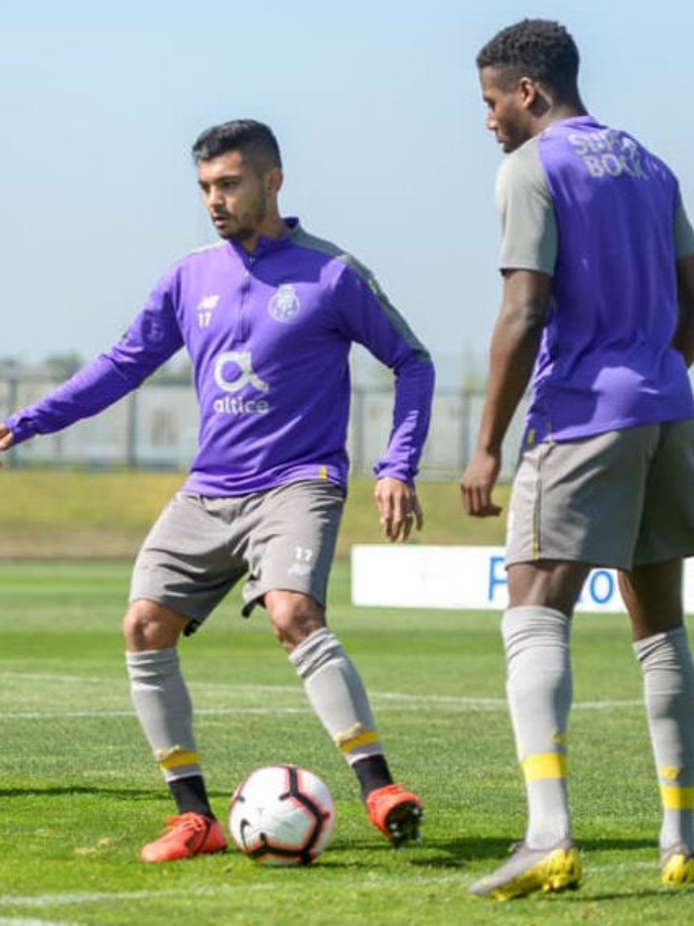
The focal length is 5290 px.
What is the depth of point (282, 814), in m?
14.914
